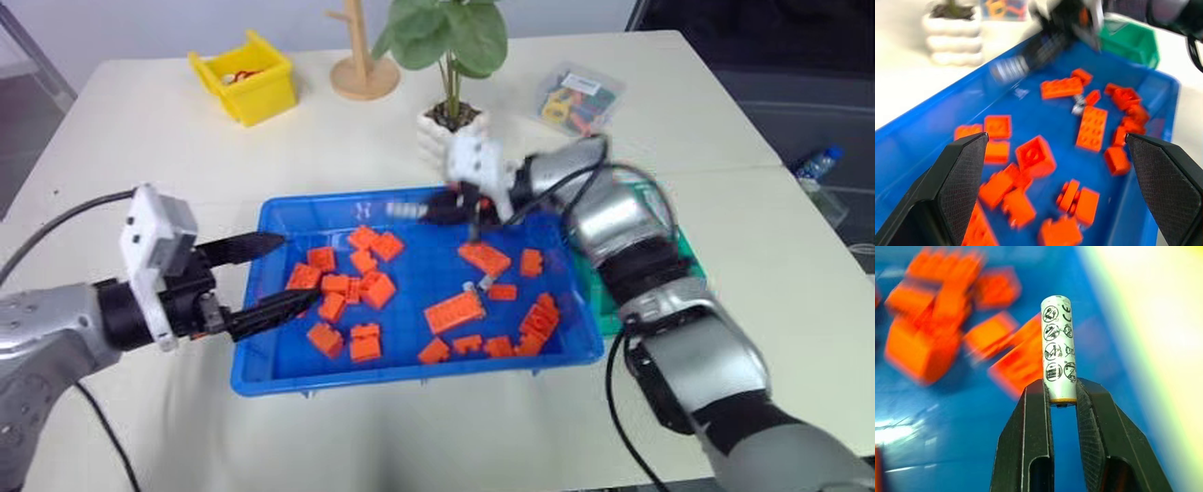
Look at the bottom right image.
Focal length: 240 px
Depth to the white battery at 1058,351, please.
100mm
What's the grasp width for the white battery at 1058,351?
14mm
